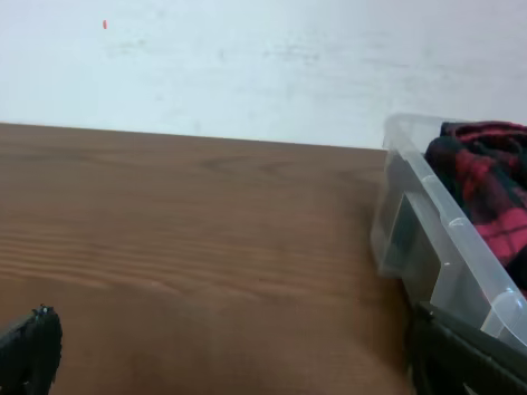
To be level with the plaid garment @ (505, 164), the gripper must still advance 169 millimeters.
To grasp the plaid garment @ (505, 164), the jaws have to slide right.
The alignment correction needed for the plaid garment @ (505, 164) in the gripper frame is 199 millimeters to the right and 21 millimeters down.
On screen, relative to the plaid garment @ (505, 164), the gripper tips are lower.
